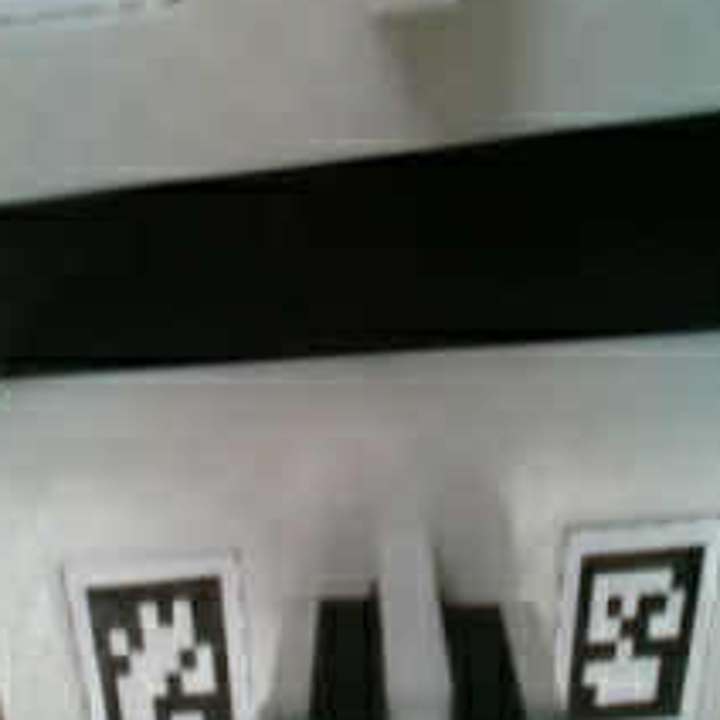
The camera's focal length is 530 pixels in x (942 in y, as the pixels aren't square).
Q1. Need depth of the spot at <123, 555> from the camera. Tell me briefly.
A1. 7.1 cm.

Q2. Need depth of the spot at <154, 524> from the camera. Tell me briefly.
A2. 7.1 cm.

Q3. Need depth of the spot at <100, 409> from the camera. Tell me briefly.
A3. 6.8 cm.

Q4. Need depth of the spot at <565, 596> from the camera. Tell me briefly.
A4. 7.3 cm.

Q5. Need depth of the spot at <242, 426> from the camera. Tell me briefly.
A5. 6.8 cm.

Q6. Need depth of the spot at <178, 697> from the camera. Tell me briefly.
A6. 7.6 cm.

Q7. Find the depth of the spot at <443, 575>. Answer in a sentence.
A7. I'd say 7.2 cm.

